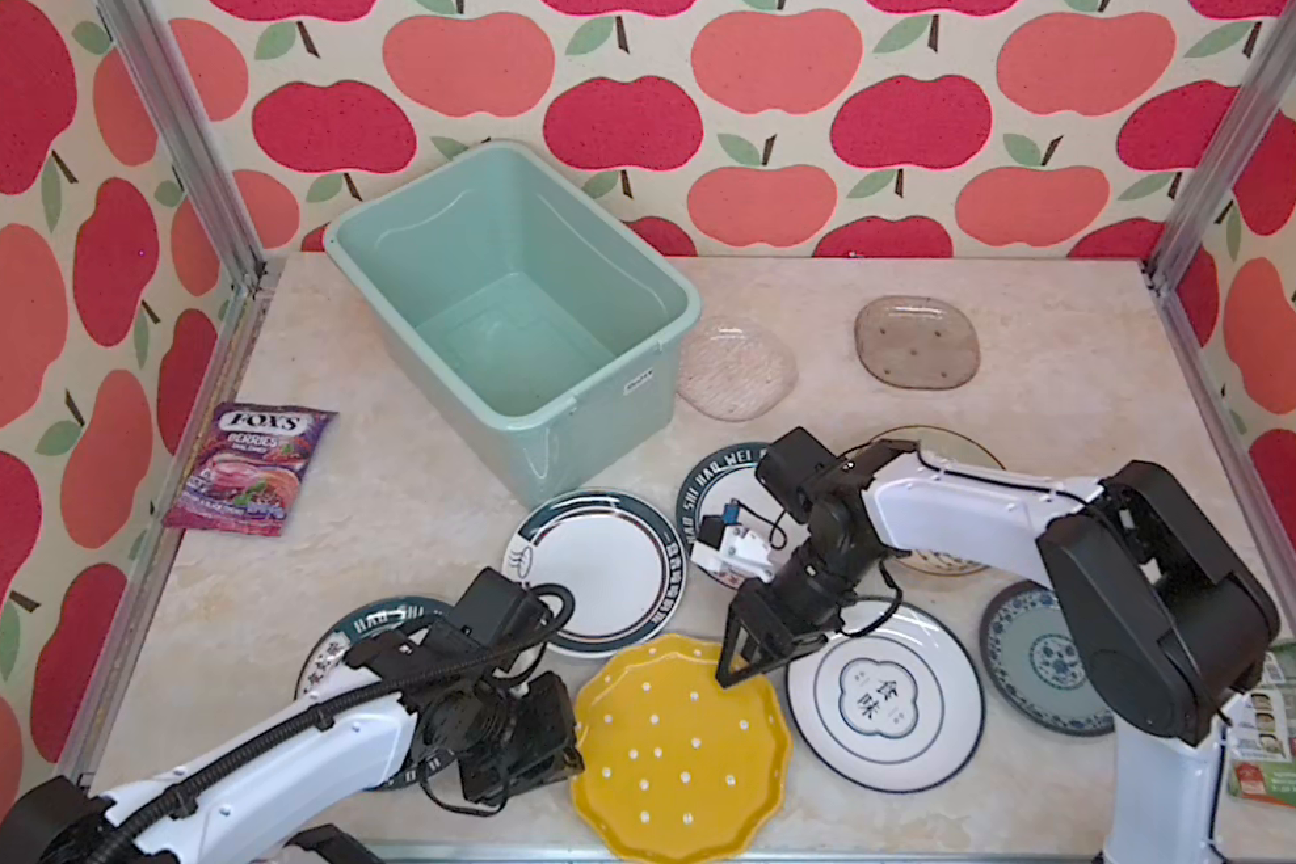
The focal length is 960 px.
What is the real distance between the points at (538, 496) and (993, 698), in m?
0.474
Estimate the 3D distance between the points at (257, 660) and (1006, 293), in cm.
95.0
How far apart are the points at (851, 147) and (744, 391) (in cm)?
32.1
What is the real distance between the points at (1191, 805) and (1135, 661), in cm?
14.4
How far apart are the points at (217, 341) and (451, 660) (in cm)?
72.2
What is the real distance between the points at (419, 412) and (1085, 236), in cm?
86.8
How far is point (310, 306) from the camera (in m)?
1.205
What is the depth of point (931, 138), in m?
1.140
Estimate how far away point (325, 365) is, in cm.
113.5
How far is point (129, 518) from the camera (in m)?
1.016
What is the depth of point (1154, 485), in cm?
54.9
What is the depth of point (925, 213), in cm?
122.4
